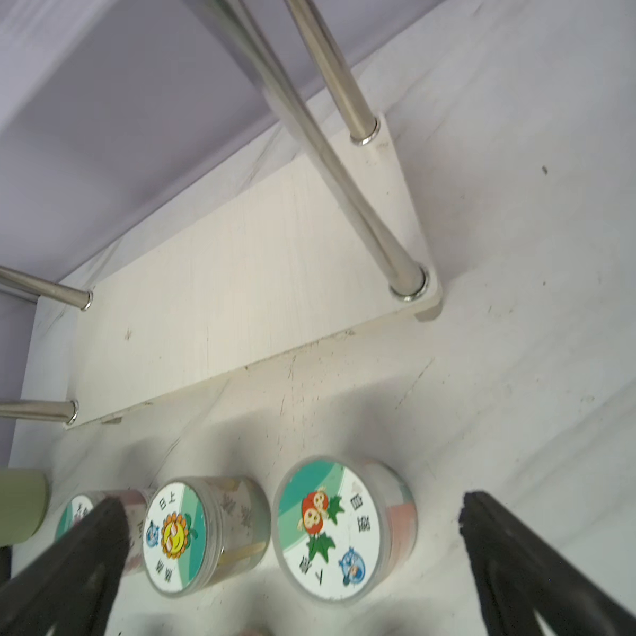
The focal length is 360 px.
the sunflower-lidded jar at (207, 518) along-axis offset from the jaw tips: 12.6 centimetres.
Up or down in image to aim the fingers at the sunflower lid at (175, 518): Down.
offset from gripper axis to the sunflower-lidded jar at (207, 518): 7.0 centimetres left, 18.3 centimetres down.
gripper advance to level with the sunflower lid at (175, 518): 13.7 centimetres.
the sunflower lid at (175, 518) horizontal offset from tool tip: 10.1 centimetres left.
